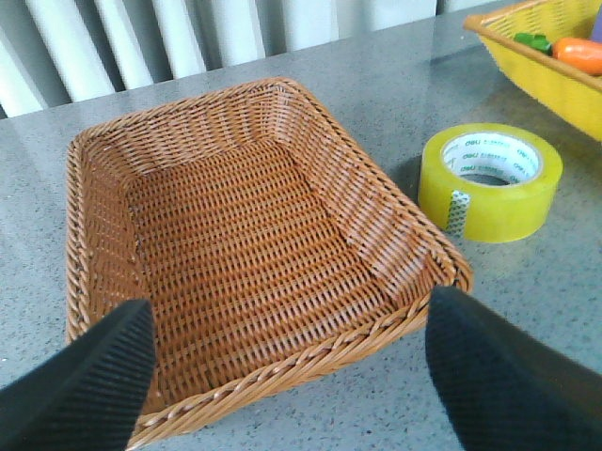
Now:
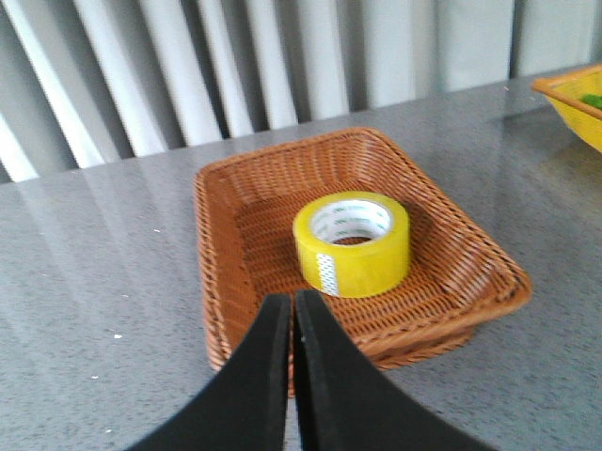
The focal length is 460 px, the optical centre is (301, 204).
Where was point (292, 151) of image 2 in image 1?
[194, 109]
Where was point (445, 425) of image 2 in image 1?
on the gripper
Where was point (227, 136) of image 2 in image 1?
[121, 88]
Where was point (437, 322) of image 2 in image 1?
[367, 335]
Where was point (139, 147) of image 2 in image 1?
[9, 106]
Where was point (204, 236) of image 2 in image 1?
[75, 230]
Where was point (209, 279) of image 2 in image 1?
[76, 293]
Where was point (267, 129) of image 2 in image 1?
[170, 78]
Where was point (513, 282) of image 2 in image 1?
[452, 272]
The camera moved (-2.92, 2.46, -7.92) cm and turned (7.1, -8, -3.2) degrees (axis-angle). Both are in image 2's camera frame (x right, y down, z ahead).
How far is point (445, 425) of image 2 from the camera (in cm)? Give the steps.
Match in image 1: it moves with the camera, so can't triangulate
Depth by eye ~ 6.3 cm
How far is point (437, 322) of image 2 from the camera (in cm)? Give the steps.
Match in image 1: (367, 335)
Lens distortion: small
Corrected for the turn = (367, 335) rotated by (-7.1, 8, 3.2) degrees = (429, 410)
Parallax in y = 410 - 322 = 88 px
Pixels from centre = 410 - 204 = 206 px
Depth = (focal length * move down - pixels from centre * move ahead) / parallax = (460 * 2.46 - 206 * (-7.92)) / 88 = (1131.6 - (-1631.52)) / 88 = 2763.12 / 88 = 31.4 cm
